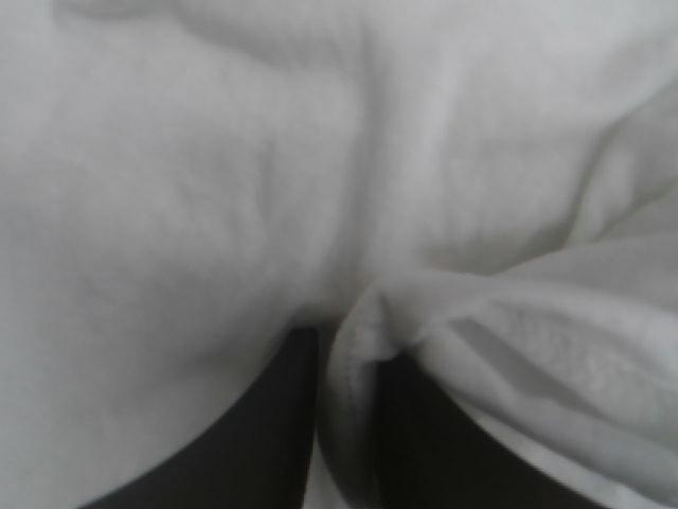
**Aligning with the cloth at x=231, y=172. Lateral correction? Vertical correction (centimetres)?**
left 2.6, up 4.4

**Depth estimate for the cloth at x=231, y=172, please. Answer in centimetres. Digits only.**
11.8

